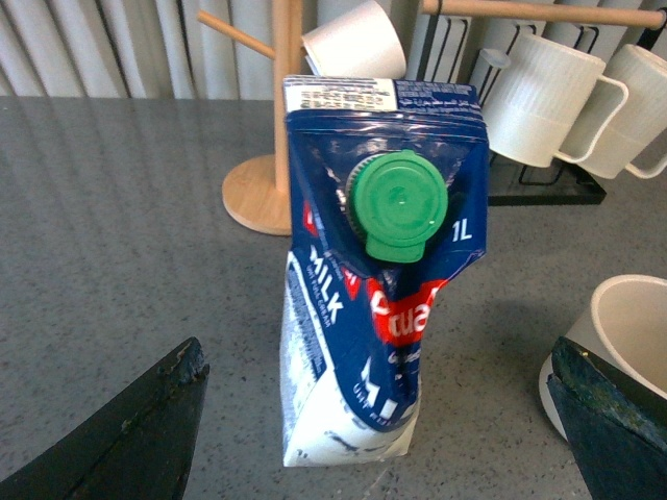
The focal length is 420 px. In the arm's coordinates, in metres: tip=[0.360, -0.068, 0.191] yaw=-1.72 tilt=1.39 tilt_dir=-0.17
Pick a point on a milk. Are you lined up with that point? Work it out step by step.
Milk: at (375, 281)
Going straight down, the gripper lands: below the picture
Offset right in the picture ≈ 0.003 m
Offset up in the picture ≈ 0.023 m
Picture right, in the arm's axes = (cos(yaw), sin(yaw)) = (cos(-1.72), sin(-1.72)) = (-0.149, -0.989)
Picture up, in the arm's axes = (-sin(yaw), cos(yaw)) = (0.989, -0.149)
Move = offset right × picture right + offset up × picture up = 0.003 × (-0.149, -0.989) + 0.023 × (0.989, -0.149) = (0.022, -0.006) m
Target = tip + move = (0.360, -0.068) + (0.022, -0.006) = (0.382, -0.074) m
Distance to move = √(0.022² + (-0.006)²) = 0.023 m
Lined up (within 0.02 m)? 0.023 ≥ 0.02, so no
